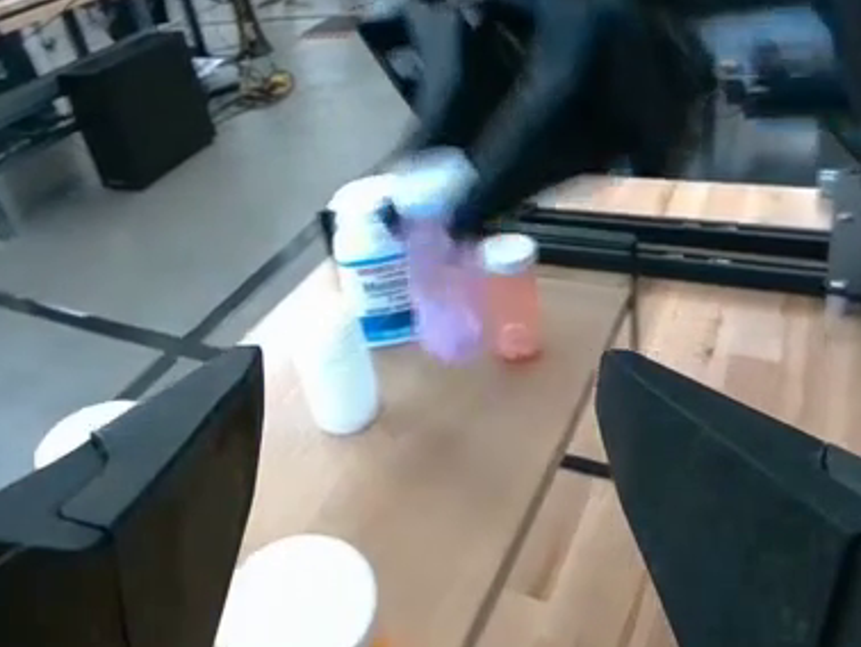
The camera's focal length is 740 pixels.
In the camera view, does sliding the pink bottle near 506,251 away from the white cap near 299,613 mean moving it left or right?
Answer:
Right
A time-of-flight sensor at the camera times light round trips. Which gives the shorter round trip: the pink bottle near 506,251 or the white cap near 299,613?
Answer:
The white cap
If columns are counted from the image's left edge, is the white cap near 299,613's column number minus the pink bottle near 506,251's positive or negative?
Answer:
Negative
